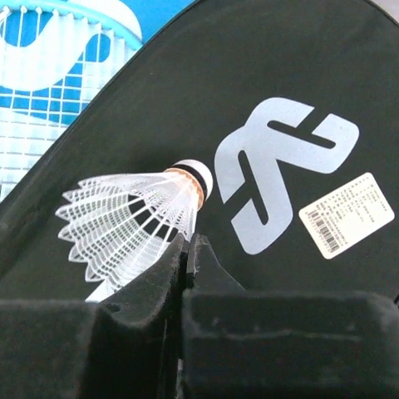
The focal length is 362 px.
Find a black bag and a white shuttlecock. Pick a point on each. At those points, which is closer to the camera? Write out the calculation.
Black bag: at (313, 92), depth ≈ 23.7 cm
White shuttlecock: at (131, 216), depth ≈ 18.9 cm
Compare the depths: 18.9 < 23.7
Closer: white shuttlecock
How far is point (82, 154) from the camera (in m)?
0.201
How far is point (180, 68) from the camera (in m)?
0.213
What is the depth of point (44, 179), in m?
0.194
